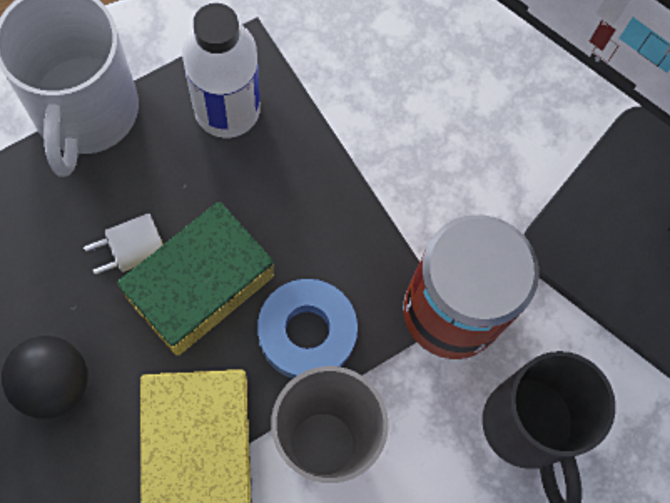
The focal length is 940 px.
Measured from the camera, the can at column 470, row 286 is 58.9 cm away.
The distance from the camera to the ball at column 44, row 376 is 61.2 cm.
Looking through the camera, the point at column 82, row 121 is about 67.2 cm away.
Comparing how far the point at column 472, row 218 and the point at column 37, row 69 are from the camera, the farther is the point at column 37, row 69.
A string stretched from the can at column 470, row 286 to the ball at column 44, row 376 would measure 28.2 cm.
The image puts the point at column 515, row 378 at a depth of 59.6 cm.
From the lens, the point at column 42, row 0 is about 66.3 cm away.
